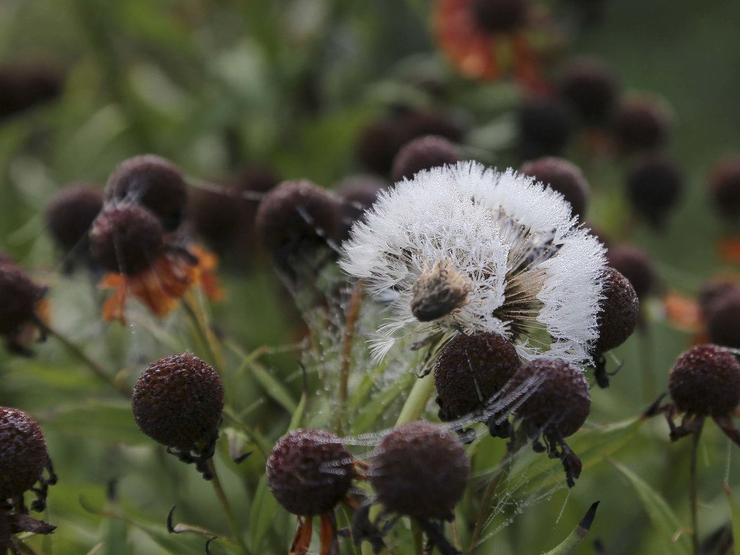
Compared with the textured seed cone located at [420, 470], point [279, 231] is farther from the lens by 6.9cm.
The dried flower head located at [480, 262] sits 21.6cm from the camera.
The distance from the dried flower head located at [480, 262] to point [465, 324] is 1.2cm.
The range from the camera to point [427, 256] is 21.9cm.
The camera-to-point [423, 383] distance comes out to 22.9cm.
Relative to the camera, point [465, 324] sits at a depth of 21.2cm.
